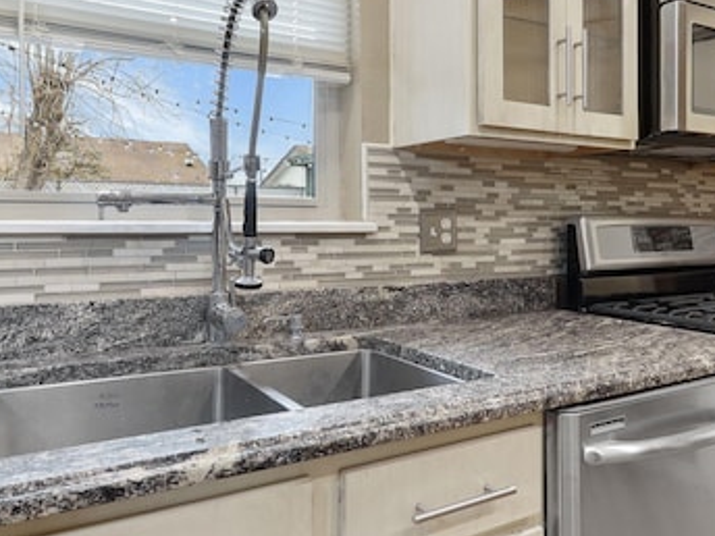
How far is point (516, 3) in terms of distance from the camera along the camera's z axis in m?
1.47

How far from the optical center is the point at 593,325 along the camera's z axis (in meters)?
1.66

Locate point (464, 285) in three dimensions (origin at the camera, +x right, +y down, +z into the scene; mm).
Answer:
(295, 43, 1765)

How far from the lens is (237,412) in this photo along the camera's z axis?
1299 mm

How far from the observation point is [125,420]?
1.24 meters

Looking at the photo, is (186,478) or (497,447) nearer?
(186,478)

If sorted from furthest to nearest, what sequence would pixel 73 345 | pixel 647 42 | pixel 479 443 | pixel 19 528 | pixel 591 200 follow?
pixel 591 200
pixel 647 42
pixel 73 345
pixel 479 443
pixel 19 528

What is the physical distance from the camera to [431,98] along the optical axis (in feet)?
5.00

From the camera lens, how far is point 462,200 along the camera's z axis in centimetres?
178

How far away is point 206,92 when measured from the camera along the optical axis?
1.51 meters

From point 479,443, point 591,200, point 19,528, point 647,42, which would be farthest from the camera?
point 591,200

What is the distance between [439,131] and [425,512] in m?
0.88

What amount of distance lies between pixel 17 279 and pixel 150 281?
0.84 feet

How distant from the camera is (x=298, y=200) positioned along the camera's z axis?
1637mm

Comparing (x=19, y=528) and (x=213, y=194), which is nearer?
(x=19, y=528)

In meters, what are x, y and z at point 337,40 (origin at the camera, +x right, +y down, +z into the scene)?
(-0.05, -0.61, 1.63)

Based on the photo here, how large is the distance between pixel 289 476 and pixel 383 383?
0.59 meters

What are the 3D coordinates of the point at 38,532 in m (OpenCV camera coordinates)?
(-0.35, 0.29, 0.72)

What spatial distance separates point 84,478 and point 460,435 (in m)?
0.55

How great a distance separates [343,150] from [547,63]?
56cm

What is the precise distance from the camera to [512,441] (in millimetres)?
1067

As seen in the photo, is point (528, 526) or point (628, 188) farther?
point (628, 188)

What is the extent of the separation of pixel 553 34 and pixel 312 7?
612 mm
